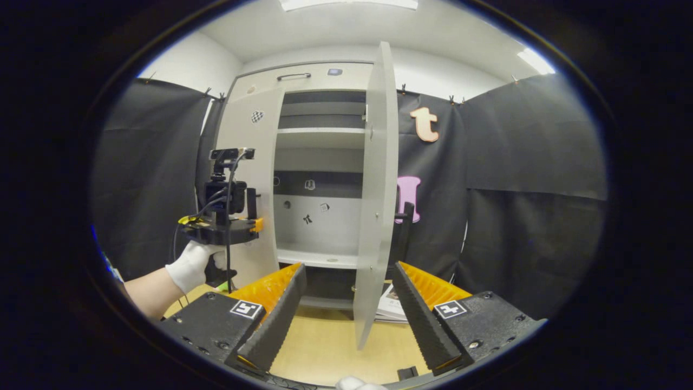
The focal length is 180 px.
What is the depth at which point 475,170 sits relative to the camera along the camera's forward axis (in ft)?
2.931

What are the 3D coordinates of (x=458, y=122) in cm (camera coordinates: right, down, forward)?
(80.2, -62.9, 94.4)

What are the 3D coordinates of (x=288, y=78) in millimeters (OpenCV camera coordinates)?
(-187, -437, 401)

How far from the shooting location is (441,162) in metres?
0.976

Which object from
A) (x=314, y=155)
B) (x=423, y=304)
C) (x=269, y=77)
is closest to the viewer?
(x=423, y=304)

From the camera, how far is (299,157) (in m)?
0.795

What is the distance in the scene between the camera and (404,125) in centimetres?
96.6

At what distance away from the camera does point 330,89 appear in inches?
16.10

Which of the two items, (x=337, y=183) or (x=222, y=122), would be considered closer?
(x=222, y=122)

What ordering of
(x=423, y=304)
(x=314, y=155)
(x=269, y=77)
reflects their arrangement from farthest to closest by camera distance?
1. (x=314, y=155)
2. (x=269, y=77)
3. (x=423, y=304)

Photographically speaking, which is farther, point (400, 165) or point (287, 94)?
point (400, 165)

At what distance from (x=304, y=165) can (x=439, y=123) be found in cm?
93.2

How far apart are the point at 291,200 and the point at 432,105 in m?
1.157

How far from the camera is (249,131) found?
0.412 m

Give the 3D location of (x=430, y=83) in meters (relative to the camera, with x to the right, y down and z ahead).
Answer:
(0.652, -1.027, 0.952)

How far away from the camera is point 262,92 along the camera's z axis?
40.2cm

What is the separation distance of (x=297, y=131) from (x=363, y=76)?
0.933ft

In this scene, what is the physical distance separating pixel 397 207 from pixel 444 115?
32.35 inches

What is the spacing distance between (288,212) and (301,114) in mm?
530

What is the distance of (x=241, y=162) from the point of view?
1.374 ft

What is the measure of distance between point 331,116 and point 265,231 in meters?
0.690

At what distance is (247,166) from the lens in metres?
0.421

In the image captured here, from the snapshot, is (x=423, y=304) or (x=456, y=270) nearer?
(x=423, y=304)
